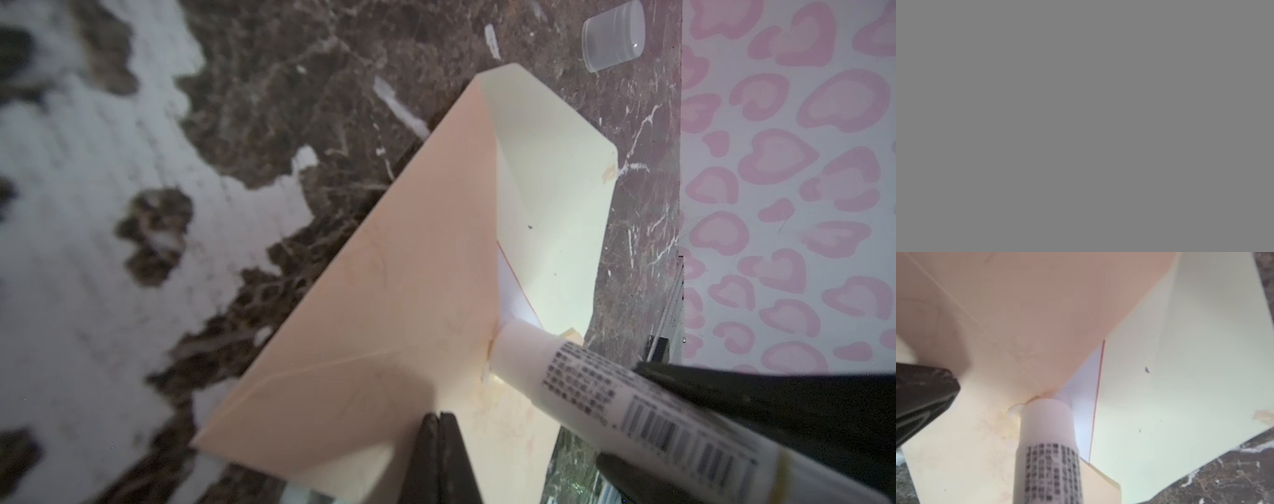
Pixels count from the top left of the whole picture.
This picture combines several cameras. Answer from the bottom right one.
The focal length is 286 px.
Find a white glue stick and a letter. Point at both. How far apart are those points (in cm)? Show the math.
White glue stick: at (1048, 477), depth ≈ 9.4 cm
Letter: at (1082, 398), depth ≈ 12.8 cm
Difference across the image ≈ 2.5 cm
Depth difference = 12.8 - 9.4 = 3.4 cm
Straight-line distance = √(difference across the image² + depth difference²) = √(2.5² + 3.4²) = 4.2 cm
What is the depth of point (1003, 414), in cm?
12.3
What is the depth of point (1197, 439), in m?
0.161
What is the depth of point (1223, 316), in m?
0.122
